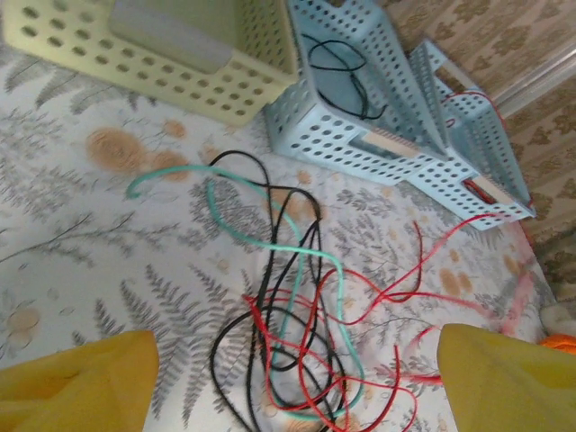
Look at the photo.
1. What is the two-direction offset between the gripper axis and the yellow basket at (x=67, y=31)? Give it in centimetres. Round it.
Move 15 cm left and 8 cm up.
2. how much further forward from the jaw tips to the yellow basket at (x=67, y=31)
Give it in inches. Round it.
The yellow basket at (x=67, y=31): 8 in.
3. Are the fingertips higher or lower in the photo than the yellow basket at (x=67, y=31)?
The fingertips are lower in the photo.
